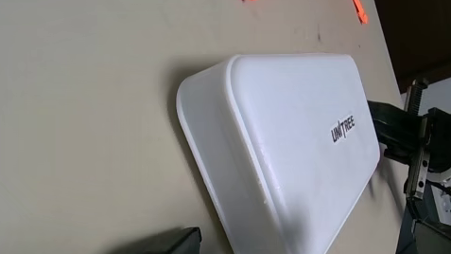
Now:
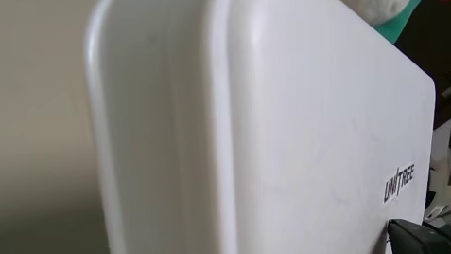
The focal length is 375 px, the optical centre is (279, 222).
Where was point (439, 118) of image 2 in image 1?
[439, 74]
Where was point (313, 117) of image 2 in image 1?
out of view
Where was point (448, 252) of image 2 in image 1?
on the gripper
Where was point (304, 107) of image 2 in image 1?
out of view
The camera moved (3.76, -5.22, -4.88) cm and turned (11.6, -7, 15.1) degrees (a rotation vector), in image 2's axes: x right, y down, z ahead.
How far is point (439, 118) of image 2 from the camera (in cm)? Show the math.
In image 1: (439, 74)
Lens distortion: small
With the camera's turn undone = (439, 74) rotated by (-11.6, 7, -15.1) degrees = (448, 109)
Parallax in x = 448 - 439 = 9 px, too small to triangulate
Depth ≈ 239.1 cm
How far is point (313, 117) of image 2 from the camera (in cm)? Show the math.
In image 1: out of view, so can't triangulate
Depth ≈ 7.7 cm
